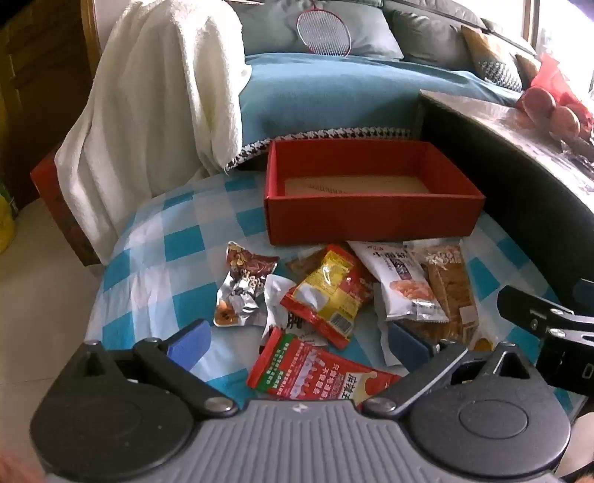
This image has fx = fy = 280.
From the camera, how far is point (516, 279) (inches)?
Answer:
11.7 inches
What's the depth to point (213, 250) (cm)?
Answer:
35.2 centimeters
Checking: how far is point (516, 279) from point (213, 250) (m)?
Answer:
0.425 meters
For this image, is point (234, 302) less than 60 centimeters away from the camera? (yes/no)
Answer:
Yes
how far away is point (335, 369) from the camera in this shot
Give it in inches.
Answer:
9.4 inches
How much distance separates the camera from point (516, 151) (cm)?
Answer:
27.9 centimeters
